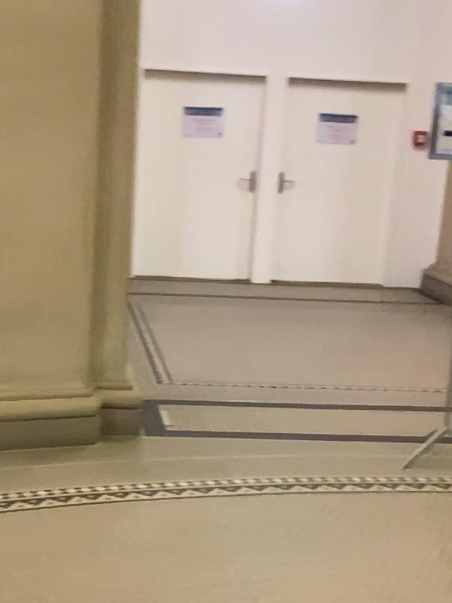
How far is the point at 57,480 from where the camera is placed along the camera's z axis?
14.2 ft

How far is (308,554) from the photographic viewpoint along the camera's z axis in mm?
3776

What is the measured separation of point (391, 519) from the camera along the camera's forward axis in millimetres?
4192

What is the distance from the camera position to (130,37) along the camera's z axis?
493 centimetres

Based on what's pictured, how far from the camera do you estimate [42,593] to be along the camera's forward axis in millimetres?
3286

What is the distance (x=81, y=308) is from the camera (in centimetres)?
490

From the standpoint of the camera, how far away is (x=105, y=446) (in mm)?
4828

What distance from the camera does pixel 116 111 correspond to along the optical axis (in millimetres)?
4957

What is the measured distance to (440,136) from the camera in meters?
4.91
